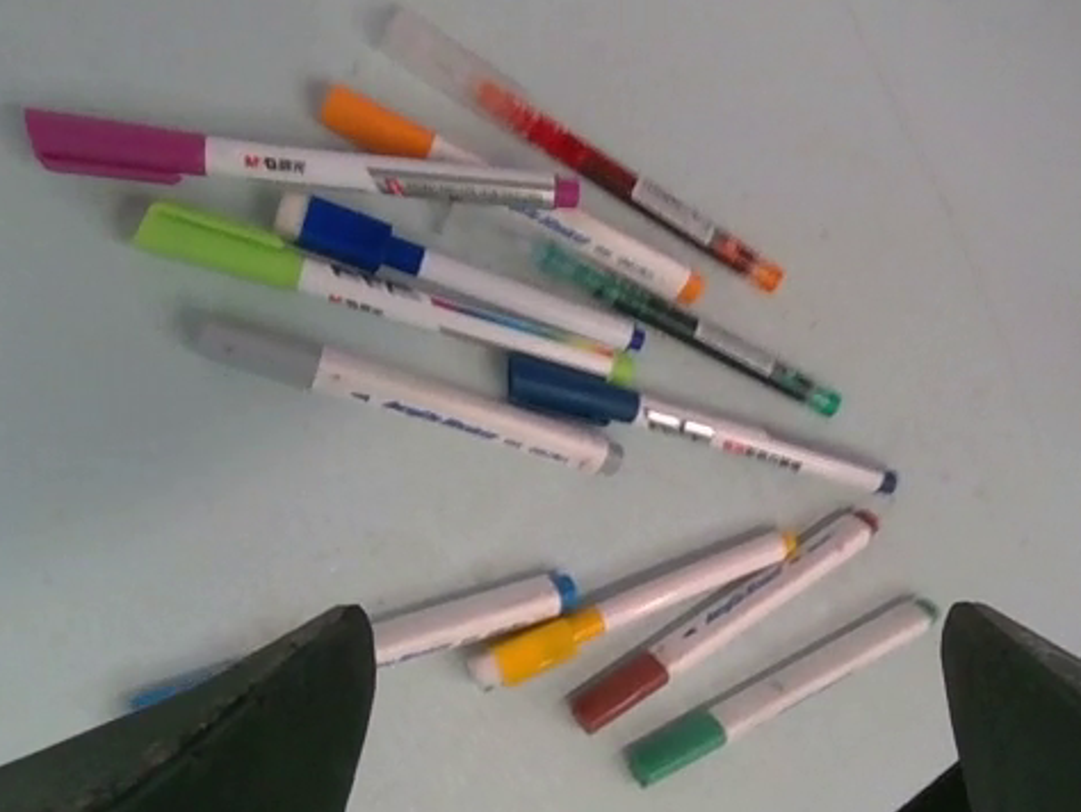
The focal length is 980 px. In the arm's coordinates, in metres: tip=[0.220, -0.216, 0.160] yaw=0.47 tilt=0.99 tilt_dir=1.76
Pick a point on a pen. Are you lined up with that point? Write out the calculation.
Pen: pixel (87, 144)
Spot straight below the gripper: (461, 590)
Gap right in the image ≈ -0.099 m
Gap up in the image ≈ 0.113 m
Image right, in the arm's axes = (cos(yaw), sin(yaw)) = (cos(0.47), sin(0.47)) = (0.892, 0.453)
Image up, in the arm's axes = (-sin(yaw), cos(yaw)) = (-0.453, 0.892)
Move = gap right * image right + gap up * image up = -0.099 * (0.892, 0.453) + 0.113 * (-0.453, 0.892) = (-0.139, 0.056) m
New position = tip + move = (0.220, -0.216) + (-0.139, 0.056) = (0.081, -0.160) m
Distance to move = sqrt((-0.139)^2 + 0.056^2) = 0.150 m
Lined up (within 0.02 m)? 0.150 >= 0.02, so no
